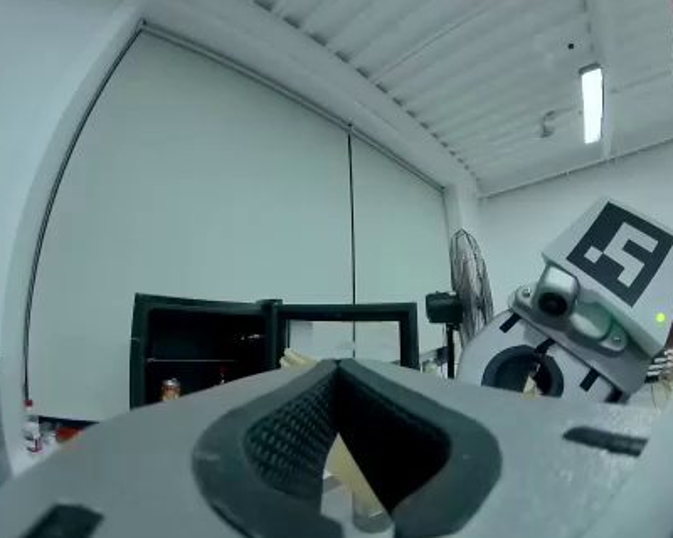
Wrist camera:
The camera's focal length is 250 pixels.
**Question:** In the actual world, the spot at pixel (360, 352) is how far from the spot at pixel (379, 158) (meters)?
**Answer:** 2.05

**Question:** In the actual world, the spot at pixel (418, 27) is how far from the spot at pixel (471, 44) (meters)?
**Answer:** 0.47

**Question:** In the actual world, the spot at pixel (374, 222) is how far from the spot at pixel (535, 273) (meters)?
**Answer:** 2.46

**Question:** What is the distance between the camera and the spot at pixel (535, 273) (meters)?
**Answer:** 2.84

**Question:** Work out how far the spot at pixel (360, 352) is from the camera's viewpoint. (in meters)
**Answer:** 0.63

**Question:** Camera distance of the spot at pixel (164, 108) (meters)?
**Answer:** 1.02

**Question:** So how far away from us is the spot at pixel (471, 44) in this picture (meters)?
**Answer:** 1.37

